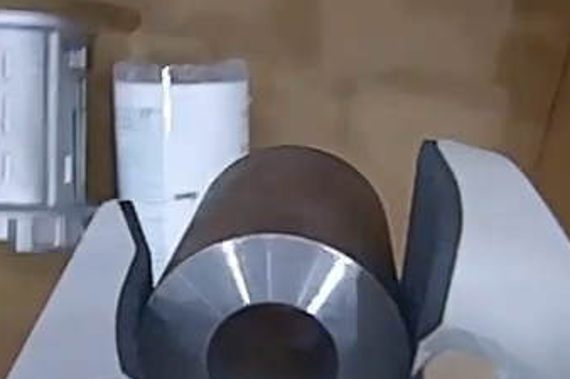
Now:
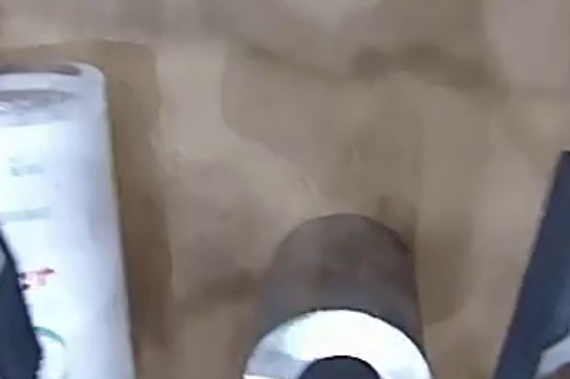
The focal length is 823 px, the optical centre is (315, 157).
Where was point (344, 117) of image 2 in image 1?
[324, 114]
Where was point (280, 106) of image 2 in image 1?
[277, 104]
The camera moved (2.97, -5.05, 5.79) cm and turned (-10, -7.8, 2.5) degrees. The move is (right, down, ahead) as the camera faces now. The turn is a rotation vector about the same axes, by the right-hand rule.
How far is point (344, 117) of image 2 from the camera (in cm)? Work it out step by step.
In image 1: (324, 114)
Lens distortion: small
Corrected for the turn = (324, 114) rotated by (10, 7.8, -2.5) degrees = (434, -37)
Disparity in y = -37 - 117 = -154 px
Pixels from centre = -37 - 157 = -194 px
Depth = (focal length * move down - pixels from centre * move ahead) / disparity = (823 * (-5.05) - (-194) * 5.79) / (-154) = (-4156.15 - (-1123.26)) / (-154) = -3032.89 / (-154) = 19.7 cm
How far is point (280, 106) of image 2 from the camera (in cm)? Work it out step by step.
In image 1: (277, 104)
Lens distortion: small
Corrected for the turn = (277, 104) rotated by (10, 7.8, -2.5) degrees = (384, -45)
Disparity in y = -45 - 106 = -151 px
Pixels from centre = -45 - 157 = -202 px
Depth = (focal length * move down - pixels from centre * move ahead) / disparity = (823 * (-5.05) - (-202) * 5.79) / (-151) = (-4156.15 - (-1169.58)) / (-151) = -2986.57 / (-151) = 19.8 cm
